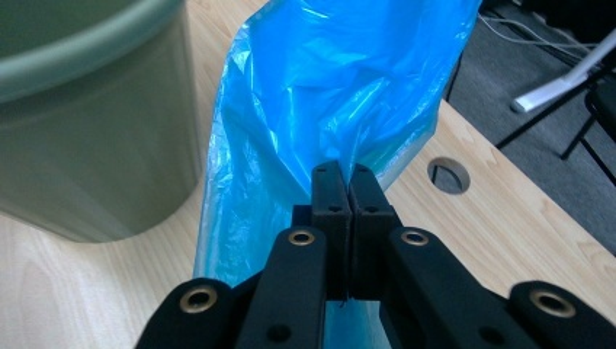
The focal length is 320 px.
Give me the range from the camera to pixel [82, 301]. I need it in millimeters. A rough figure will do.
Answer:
247
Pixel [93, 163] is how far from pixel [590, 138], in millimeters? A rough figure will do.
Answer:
1669
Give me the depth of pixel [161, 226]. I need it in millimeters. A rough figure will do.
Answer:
286
